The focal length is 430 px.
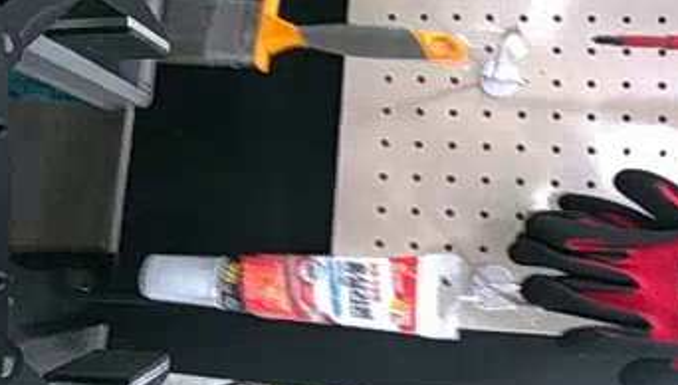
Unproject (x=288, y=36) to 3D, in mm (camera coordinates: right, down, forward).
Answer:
(-34, -107, 302)

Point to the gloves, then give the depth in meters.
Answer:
[673,268], 0.248 meters

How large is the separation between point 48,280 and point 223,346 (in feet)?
0.546

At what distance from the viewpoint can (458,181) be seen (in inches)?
14.08

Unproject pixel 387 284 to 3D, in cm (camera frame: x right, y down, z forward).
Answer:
(3.1, 5.8, 26.7)

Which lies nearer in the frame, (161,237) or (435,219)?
(435,219)

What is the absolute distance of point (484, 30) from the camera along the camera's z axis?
1.212 feet

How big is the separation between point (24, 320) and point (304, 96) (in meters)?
0.322

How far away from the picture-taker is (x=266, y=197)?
0.458 meters

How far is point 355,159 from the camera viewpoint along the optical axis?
37.3 centimetres

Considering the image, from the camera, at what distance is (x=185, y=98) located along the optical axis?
496 millimetres

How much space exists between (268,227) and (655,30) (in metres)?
0.399

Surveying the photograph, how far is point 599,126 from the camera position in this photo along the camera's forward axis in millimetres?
346

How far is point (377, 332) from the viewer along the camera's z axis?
410 mm

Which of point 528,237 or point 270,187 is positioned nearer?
point 528,237

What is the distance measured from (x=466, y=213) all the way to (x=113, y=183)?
0.378m

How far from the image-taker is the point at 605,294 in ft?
0.794

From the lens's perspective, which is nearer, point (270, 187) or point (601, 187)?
point (601, 187)
